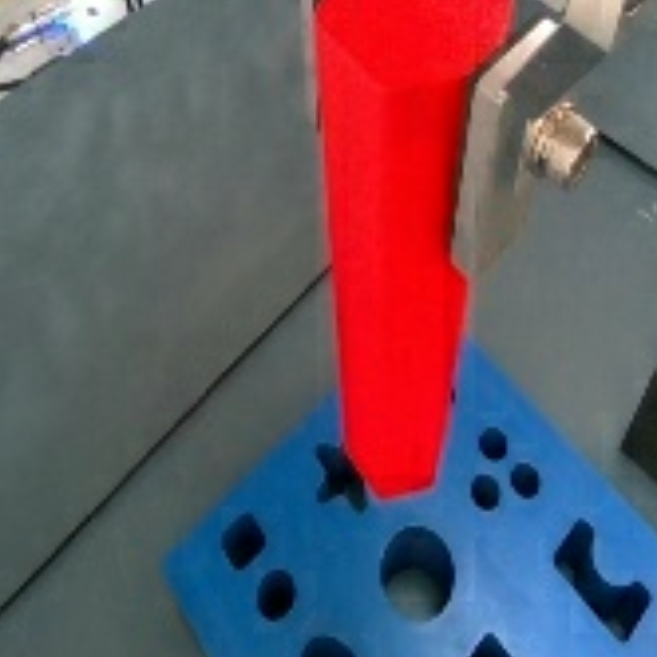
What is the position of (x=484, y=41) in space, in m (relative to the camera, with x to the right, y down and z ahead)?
(0.031, -0.042, 0.118)

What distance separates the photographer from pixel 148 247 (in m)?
0.46

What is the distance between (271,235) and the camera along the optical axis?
50.7 centimetres

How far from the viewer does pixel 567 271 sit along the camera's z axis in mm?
526

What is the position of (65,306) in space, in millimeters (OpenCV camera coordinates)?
(-178, -11, 431)

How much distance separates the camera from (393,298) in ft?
0.54

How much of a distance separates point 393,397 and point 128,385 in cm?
30.2

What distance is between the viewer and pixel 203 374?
0.48 meters

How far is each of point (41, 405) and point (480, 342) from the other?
12.73 inches

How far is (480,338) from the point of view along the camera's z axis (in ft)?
1.64

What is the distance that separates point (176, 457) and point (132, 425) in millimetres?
36

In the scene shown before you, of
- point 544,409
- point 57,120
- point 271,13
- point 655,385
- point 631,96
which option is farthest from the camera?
point 631,96

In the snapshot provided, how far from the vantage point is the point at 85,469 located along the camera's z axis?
44.1 centimetres

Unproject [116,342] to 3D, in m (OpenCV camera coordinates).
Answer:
(-0.149, 0.007, 0.449)

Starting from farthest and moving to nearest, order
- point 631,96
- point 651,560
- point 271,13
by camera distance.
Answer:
1. point 631,96
2. point 271,13
3. point 651,560

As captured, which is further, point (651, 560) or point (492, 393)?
point (492, 393)

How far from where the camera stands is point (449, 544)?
0.37m

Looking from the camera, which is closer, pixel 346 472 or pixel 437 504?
pixel 437 504

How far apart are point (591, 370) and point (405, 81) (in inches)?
16.28

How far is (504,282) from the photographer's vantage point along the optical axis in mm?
524

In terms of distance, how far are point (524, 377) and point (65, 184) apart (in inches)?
13.85

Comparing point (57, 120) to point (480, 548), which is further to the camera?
point (57, 120)
